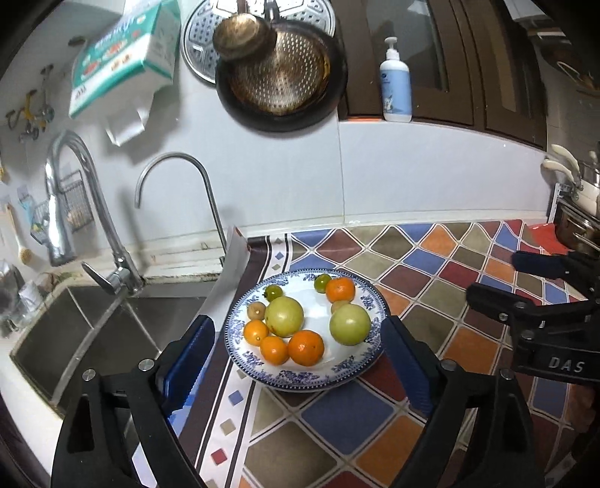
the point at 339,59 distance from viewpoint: 27.1cm.
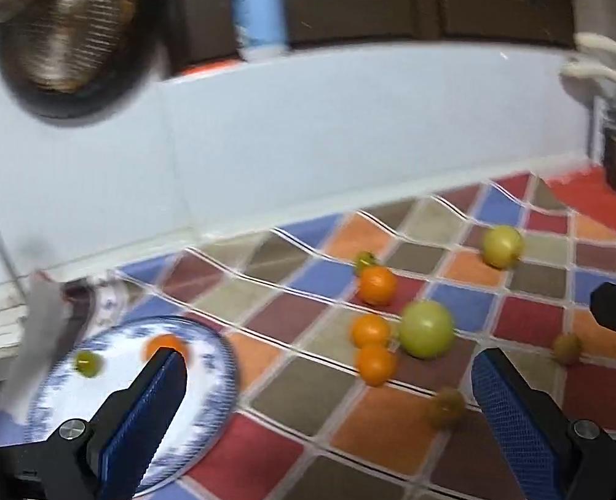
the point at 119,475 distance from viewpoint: 6.4cm.
